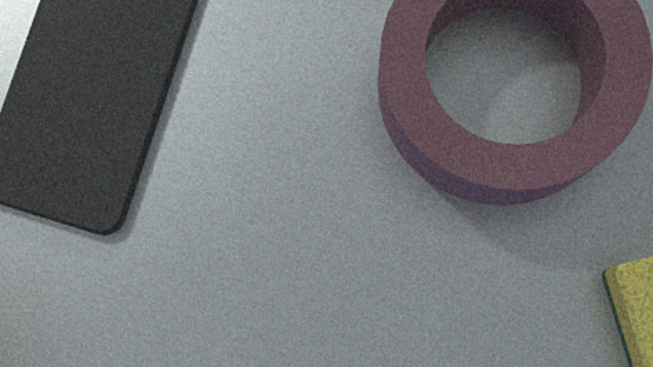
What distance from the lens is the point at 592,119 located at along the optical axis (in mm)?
424

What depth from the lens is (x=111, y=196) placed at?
46.5 centimetres

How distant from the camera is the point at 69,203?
18.33 inches

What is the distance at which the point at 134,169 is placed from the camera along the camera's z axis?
0.467m

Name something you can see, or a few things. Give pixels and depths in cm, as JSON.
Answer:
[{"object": "phone", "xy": [94, 71], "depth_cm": 47.5}]
